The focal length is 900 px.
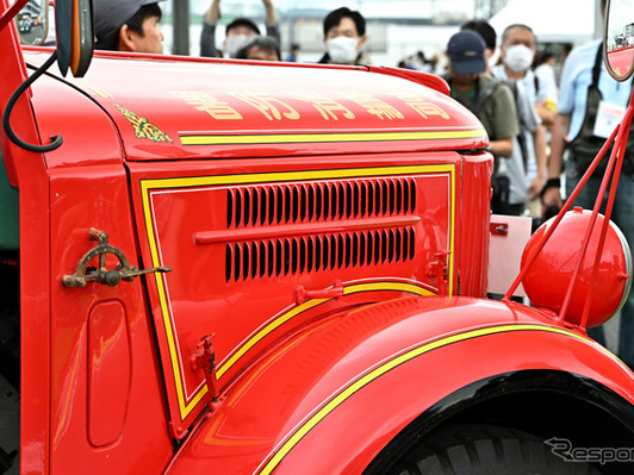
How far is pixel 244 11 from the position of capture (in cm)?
2624

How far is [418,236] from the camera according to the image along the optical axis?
2.66 m

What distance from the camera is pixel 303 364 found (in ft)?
6.99

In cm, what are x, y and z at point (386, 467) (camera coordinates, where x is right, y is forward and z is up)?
(15, 197, -51)

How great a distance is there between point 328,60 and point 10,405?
338 cm

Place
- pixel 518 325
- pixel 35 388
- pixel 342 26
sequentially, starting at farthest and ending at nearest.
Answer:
pixel 342 26, pixel 518 325, pixel 35 388

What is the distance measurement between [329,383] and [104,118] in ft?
2.58

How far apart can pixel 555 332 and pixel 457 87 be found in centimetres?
314

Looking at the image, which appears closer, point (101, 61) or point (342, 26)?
point (101, 61)

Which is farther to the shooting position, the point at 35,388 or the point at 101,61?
the point at 101,61

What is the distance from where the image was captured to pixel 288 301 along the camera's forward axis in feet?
7.81

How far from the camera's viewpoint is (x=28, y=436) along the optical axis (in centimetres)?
192

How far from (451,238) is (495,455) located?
0.78 meters

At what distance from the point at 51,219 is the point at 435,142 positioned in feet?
4.05

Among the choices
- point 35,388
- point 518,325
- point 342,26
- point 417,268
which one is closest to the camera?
point 35,388

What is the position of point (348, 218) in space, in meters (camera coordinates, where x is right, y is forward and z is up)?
(0.09, 2.47, 0.05)

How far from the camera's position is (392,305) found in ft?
7.81

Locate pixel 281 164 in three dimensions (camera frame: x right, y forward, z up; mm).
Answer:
(-90, 2305, 187)

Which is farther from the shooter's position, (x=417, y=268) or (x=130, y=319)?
(x=417, y=268)

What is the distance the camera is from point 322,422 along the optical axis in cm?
196

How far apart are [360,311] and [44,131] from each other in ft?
3.05

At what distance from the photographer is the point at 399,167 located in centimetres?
258

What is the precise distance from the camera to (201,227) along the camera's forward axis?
2167 millimetres
